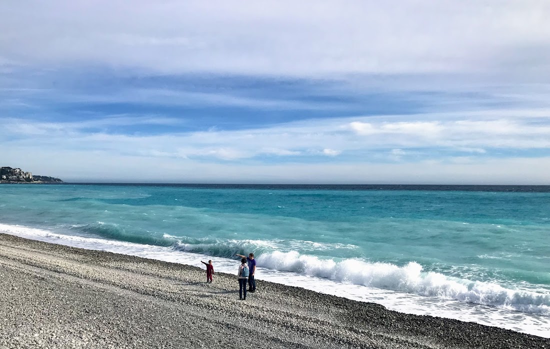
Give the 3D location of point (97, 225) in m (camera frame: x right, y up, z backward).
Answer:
(-15.12, -4.36, -32.44)

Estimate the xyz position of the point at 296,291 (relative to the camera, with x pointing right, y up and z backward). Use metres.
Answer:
(0.81, -4.35, -14.20)

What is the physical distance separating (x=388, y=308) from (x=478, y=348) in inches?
144

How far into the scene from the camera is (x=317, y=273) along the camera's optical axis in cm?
1789

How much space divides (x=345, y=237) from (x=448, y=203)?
44.0 m

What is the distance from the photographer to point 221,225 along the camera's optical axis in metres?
33.0

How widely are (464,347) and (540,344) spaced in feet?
6.86

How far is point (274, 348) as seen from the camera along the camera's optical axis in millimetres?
8992

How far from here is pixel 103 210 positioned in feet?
149

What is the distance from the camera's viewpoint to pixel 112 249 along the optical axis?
23.3 m

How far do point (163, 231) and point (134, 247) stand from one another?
5.63m

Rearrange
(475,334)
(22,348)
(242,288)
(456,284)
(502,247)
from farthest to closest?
(502,247) > (456,284) > (242,288) > (475,334) > (22,348)

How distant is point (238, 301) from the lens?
12469 millimetres

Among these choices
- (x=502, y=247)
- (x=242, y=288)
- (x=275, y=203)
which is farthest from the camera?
(x=275, y=203)

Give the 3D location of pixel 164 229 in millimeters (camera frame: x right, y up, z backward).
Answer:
(-8914, -4467, -30828)

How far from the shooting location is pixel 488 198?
77062 mm

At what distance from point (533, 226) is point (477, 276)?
72.4 ft

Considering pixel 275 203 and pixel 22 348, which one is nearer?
pixel 22 348

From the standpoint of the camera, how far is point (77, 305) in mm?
11375

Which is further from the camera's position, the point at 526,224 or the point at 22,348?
the point at 526,224

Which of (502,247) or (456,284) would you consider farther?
(502,247)

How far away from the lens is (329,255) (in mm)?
20656

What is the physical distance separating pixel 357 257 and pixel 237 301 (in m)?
9.59
